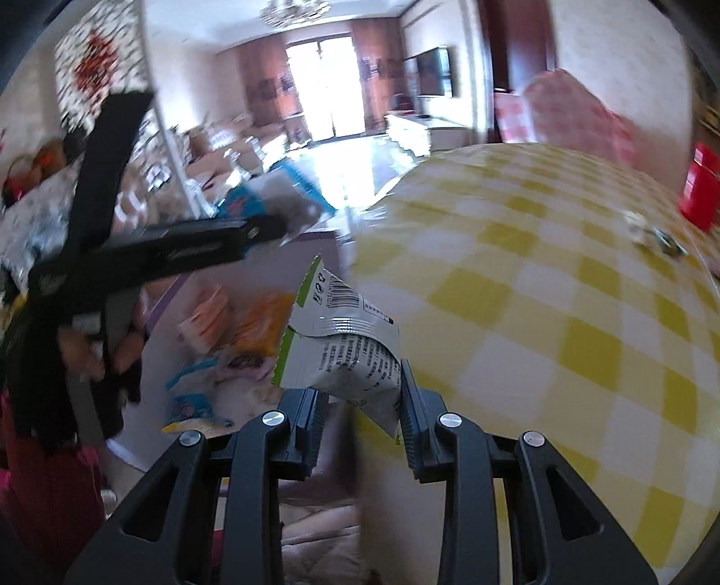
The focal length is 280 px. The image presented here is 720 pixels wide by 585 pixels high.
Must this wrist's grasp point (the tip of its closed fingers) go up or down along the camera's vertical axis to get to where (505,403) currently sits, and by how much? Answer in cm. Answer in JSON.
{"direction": "down", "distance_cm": 2.9}

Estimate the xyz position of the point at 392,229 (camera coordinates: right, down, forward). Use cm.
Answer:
(3.6, -8.1, 31.6)

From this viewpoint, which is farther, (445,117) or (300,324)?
(445,117)

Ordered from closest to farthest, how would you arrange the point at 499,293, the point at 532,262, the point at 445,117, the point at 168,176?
the point at 499,293 → the point at 532,262 → the point at 168,176 → the point at 445,117

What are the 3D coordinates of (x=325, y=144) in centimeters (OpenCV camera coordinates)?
(-66.9, -287.8, 457.2)

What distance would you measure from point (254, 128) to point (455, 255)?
5.285 meters

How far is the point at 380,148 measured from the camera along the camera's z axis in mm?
3818

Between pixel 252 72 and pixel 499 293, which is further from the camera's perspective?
pixel 252 72

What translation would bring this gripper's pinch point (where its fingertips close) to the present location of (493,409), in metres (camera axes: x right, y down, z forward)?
(0.081, 0.032, 0.018)

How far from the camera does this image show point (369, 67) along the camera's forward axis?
3745 mm

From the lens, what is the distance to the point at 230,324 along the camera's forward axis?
39.3 cm

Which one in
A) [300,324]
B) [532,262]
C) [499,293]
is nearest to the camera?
[300,324]

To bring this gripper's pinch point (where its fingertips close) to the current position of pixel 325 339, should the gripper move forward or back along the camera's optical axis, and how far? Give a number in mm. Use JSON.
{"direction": "back", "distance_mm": 36}

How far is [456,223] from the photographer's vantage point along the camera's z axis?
1.020 ft

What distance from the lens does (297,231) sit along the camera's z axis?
0.666 ft

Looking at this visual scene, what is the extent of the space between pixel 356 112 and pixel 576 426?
5549 mm

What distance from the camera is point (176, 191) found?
1402 millimetres

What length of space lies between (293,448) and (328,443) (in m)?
0.098

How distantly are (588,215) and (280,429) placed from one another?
474 mm

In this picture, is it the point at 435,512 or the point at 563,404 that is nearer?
the point at 435,512

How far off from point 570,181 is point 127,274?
67.5 cm

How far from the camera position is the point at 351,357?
0.298 ft

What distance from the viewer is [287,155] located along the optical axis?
4.270 meters

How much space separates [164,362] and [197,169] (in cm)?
269.9

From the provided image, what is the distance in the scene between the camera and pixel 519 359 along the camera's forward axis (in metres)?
0.169

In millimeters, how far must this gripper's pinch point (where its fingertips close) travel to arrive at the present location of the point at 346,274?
156

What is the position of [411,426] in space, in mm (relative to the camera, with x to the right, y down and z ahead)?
(15, 39, 77)
